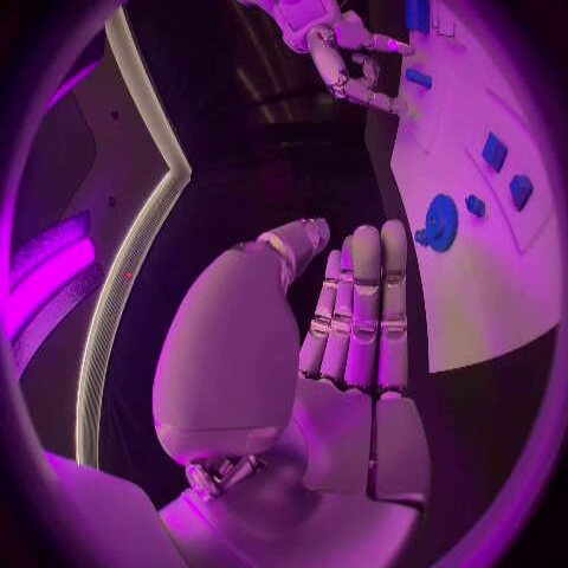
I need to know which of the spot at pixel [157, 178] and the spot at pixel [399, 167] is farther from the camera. the spot at pixel [157, 178]
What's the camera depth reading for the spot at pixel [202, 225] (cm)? 97.2 centimeters
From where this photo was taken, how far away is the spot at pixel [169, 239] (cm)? 100.6 centimeters
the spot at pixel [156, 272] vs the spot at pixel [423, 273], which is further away the spot at pixel [156, 272]
